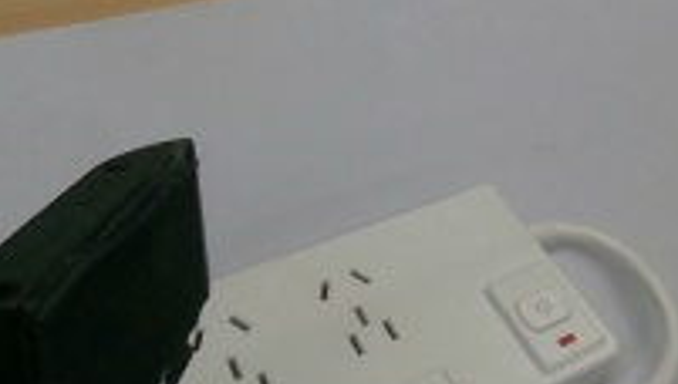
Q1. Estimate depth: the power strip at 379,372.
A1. 24.0 centimeters.

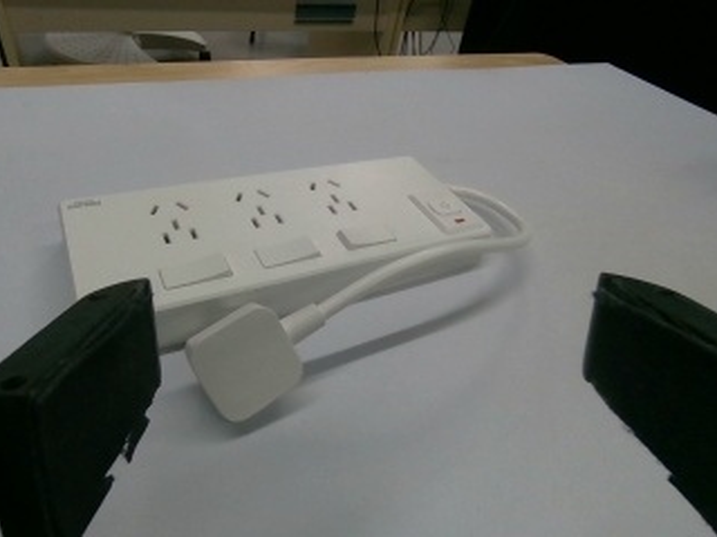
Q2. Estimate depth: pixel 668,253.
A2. 34.3 centimeters.

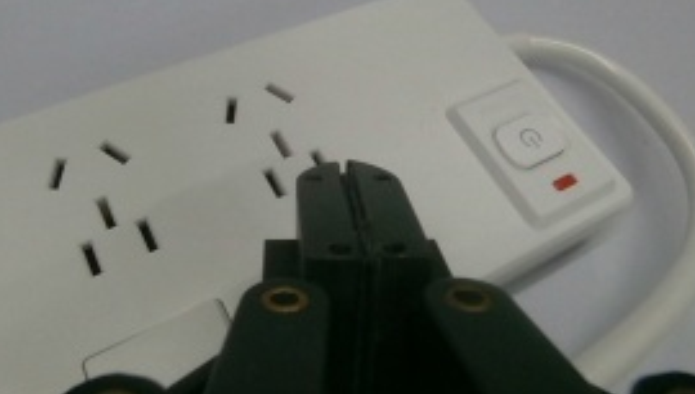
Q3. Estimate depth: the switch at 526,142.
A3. 14.8 centimeters.

